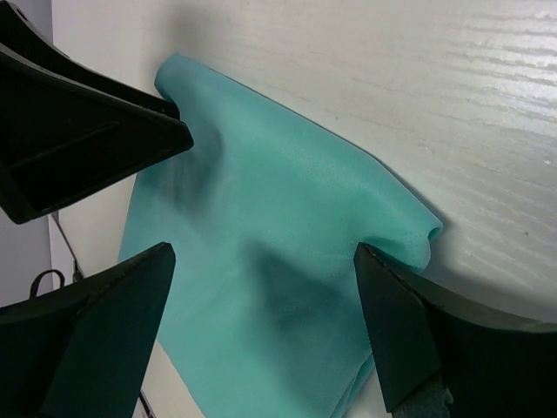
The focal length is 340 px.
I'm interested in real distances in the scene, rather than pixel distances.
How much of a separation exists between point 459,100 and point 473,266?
58mm

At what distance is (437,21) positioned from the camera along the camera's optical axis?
119 mm

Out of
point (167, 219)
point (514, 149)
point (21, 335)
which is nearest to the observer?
point (21, 335)

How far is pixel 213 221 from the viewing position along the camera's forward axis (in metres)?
0.221

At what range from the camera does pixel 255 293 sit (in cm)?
19.7

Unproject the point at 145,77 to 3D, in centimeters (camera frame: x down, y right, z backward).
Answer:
(-12.2, -11.8, -30.1)

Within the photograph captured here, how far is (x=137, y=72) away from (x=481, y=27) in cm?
29.1

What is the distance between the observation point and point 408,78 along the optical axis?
0.129m

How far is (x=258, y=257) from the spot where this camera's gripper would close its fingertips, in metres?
0.043

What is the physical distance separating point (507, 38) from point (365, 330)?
0.387ft

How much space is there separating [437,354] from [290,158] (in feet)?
0.368

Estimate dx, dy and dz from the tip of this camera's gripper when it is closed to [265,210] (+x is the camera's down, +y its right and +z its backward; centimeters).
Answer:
(-1.9, -0.1, -3.5)

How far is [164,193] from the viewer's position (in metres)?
0.263

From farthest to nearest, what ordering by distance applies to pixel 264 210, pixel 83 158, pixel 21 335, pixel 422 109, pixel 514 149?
pixel 264 210 > pixel 83 158 > pixel 422 109 > pixel 514 149 > pixel 21 335

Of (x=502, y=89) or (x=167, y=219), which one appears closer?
(x=502, y=89)

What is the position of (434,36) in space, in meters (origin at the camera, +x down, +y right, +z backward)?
(-0.064, 0.056, -0.121)

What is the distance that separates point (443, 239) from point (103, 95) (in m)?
0.156

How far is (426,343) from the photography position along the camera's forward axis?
0.267 ft

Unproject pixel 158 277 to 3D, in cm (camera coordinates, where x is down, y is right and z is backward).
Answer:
(2.4, -4.7, -13.2)

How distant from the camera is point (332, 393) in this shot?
161mm

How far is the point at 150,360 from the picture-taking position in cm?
37.2

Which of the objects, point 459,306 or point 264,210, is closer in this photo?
point 459,306

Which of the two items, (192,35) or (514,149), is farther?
(192,35)

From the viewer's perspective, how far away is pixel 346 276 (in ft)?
0.502

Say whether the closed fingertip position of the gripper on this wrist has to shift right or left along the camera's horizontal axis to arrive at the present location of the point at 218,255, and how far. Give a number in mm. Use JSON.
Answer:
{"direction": "left", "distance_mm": 33}

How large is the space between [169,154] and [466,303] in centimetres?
14.6

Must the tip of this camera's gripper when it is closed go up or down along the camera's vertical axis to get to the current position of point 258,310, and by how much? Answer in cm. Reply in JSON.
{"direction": "down", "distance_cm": 3.9}
